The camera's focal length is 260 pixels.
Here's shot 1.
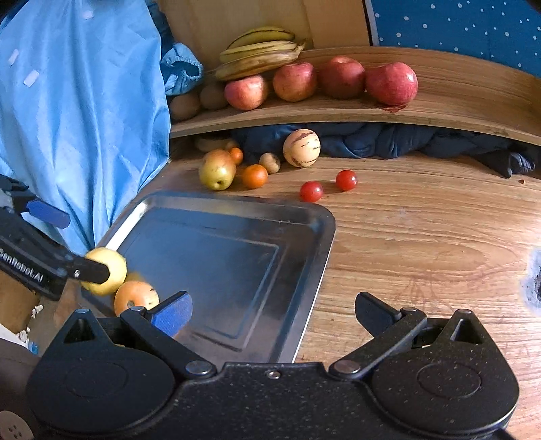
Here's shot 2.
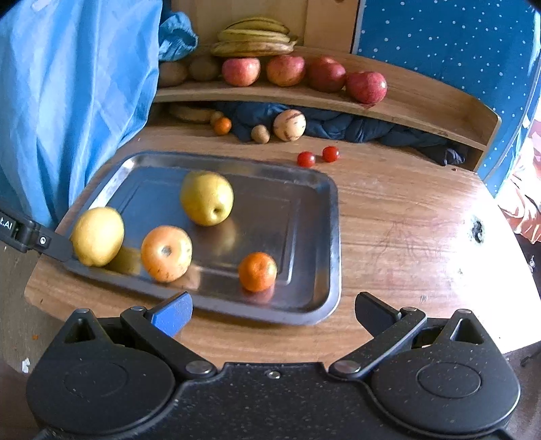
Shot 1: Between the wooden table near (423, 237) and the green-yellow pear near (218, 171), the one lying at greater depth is the green-yellow pear.
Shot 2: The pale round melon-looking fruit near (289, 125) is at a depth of 347 millimeters.
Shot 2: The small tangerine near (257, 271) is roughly 33 millimeters across.
